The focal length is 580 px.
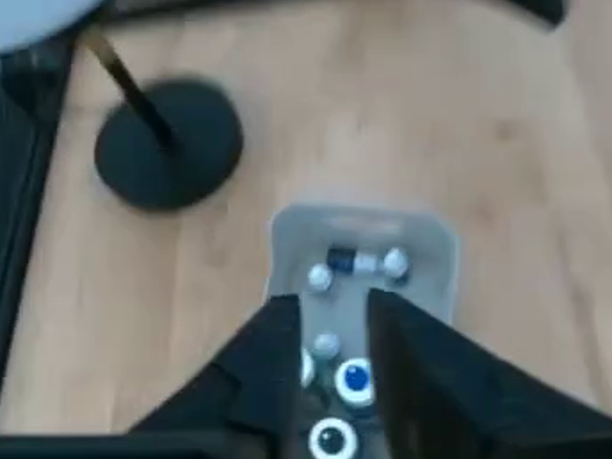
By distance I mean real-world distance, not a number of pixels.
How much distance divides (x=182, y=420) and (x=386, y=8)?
608 mm

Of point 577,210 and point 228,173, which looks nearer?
point 577,210

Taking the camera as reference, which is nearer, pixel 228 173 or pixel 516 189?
pixel 516 189

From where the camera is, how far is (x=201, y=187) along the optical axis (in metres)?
0.532

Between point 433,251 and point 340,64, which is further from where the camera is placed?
point 340,64

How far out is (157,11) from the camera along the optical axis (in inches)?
26.06

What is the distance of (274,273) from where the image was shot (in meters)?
0.460

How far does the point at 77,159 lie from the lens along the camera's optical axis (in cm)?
59.8

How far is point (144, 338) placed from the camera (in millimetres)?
501

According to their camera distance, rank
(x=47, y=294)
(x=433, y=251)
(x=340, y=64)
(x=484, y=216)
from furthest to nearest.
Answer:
(x=340, y=64) → (x=47, y=294) → (x=484, y=216) → (x=433, y=251)

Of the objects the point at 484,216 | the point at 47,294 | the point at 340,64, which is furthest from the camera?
the point at 340,64

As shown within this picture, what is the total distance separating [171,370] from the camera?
0.485 metres

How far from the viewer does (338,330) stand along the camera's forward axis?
18.51 inches

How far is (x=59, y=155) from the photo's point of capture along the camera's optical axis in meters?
0.605

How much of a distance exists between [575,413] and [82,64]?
0.692m

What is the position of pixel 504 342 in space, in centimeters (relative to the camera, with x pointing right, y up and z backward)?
(14.9, -8.5, -44.7)

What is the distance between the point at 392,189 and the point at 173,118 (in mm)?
226

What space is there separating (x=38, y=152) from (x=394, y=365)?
596mm

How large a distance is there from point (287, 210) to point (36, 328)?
276 mm

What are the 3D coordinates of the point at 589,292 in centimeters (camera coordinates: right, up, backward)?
(21.5, -4.8, -45.1)

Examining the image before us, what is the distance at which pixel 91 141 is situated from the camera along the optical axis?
1.984ft

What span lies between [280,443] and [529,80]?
1.763 feet

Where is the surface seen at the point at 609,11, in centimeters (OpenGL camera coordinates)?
(28.8, 20.8, -55.3)
